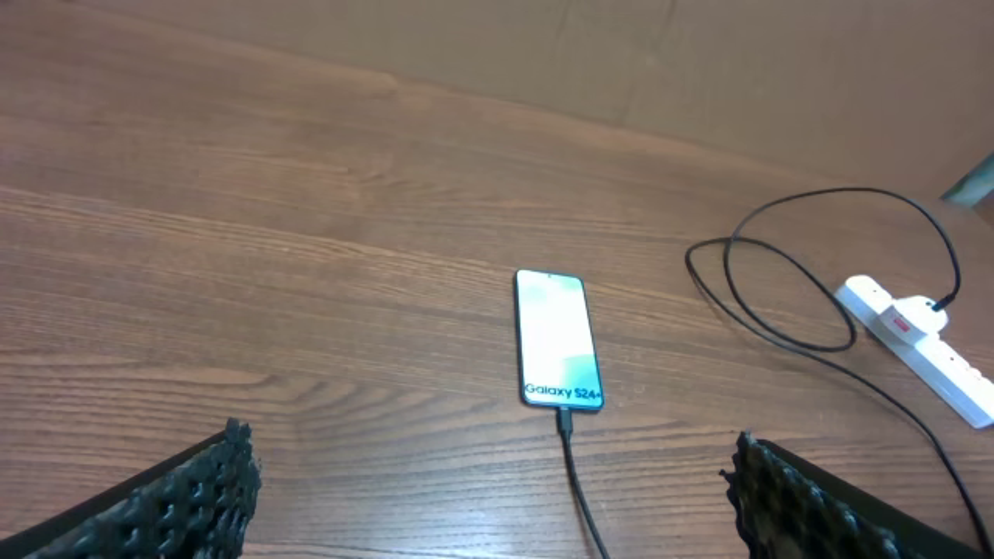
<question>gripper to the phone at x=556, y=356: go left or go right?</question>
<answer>right</answer>
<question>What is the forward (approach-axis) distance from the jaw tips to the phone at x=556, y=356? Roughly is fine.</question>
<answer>around 0.32 metres</answer>
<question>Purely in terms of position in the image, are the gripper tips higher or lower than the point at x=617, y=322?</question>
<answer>lower</answer>
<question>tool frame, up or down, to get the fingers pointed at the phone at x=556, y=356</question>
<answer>down</answer>
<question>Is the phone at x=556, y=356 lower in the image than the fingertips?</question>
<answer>no</answer>
